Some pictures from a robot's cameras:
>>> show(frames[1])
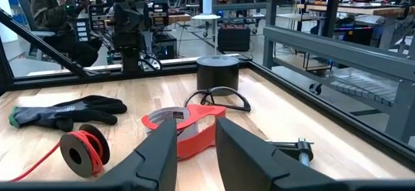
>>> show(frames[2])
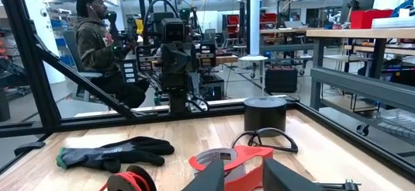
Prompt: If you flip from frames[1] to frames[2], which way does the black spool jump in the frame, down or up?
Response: Down

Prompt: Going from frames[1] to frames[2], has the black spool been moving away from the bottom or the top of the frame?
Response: The top

